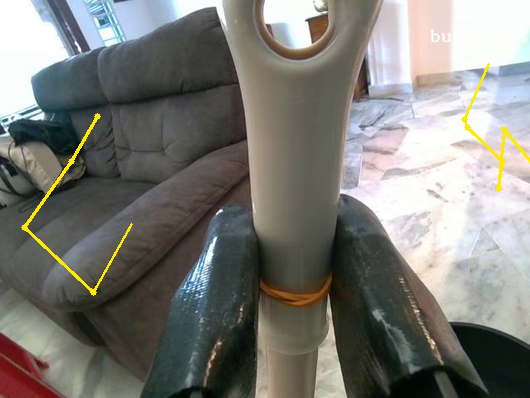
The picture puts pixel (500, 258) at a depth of 102 centimetres.
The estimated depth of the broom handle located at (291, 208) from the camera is 7 centimetres.
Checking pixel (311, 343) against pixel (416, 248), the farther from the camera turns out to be pixel (416, 248).
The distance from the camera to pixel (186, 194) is 85 centimetres.
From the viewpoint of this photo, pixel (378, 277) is 6 centimetres away.
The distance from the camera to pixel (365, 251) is 7 centimetres.
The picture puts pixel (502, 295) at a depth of 92 centimetres.
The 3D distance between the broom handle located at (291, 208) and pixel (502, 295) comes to 110 centimetres.
